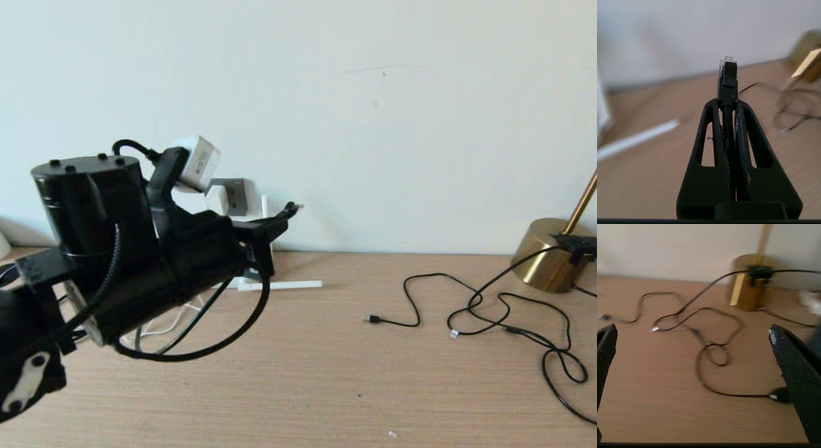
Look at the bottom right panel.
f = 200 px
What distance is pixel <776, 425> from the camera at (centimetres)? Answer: approx. 38.9 centimetres
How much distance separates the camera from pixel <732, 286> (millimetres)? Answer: approx. 542 millimetres
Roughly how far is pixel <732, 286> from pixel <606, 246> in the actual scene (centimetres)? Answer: approx. 38.0 centimetres
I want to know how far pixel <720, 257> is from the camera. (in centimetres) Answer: approx. 57.5 centimetres
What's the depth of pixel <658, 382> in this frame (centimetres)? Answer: approx. 40.5 centimetres
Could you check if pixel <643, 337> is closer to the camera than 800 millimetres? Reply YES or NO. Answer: YES
